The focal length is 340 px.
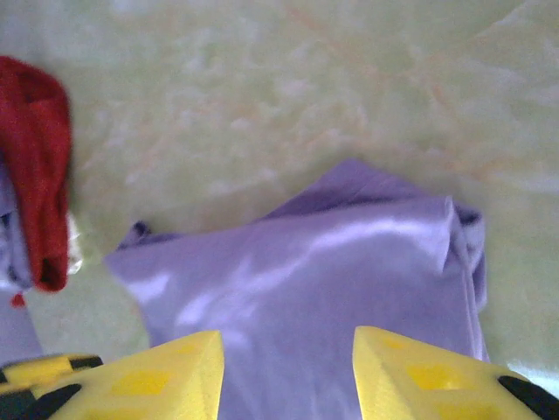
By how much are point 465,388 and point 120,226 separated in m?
0.310

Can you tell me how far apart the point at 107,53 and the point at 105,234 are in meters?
0.168

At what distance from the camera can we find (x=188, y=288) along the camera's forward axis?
21.3 centimetres

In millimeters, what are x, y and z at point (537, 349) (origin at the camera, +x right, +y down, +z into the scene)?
(106, 58, 140)

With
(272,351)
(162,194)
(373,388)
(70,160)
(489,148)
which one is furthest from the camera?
(70,160)

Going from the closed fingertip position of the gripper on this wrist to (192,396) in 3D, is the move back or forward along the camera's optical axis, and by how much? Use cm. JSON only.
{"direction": "back", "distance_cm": 2.6}

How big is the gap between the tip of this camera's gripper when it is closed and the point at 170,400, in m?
0.041

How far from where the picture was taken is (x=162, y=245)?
0.771 ft

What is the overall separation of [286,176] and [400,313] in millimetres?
92

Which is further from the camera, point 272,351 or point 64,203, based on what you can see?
point 64,203

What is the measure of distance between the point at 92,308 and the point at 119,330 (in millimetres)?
57

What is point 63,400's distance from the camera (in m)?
0.059

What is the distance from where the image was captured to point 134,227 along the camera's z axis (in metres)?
0.283

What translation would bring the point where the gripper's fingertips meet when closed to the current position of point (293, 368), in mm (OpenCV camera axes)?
(4, 50, 92)

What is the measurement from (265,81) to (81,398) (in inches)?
6.40

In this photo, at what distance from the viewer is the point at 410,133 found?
147 millimetres

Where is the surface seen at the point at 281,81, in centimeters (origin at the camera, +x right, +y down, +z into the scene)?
(0.0, -6.7, 17.7)

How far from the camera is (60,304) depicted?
1.507 ft

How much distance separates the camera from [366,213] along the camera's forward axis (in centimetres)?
14.3

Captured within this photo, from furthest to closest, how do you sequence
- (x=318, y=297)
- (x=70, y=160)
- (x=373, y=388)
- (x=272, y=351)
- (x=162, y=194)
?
(x=70, y=160), (x=162, y=194), (x=272, y=351), (x=318, y=297), (x=373, y=388)

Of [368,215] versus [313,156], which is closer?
[368,215]

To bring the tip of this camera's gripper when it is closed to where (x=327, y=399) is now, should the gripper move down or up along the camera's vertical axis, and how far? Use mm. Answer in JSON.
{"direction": "down", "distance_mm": 60}

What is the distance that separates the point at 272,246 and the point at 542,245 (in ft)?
0.373

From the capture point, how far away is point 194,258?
20.9cm

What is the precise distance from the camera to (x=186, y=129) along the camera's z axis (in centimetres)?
22.9

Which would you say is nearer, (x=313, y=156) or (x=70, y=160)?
(x=313, y=156)

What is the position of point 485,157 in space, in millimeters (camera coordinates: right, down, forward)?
(80, -21, 133)
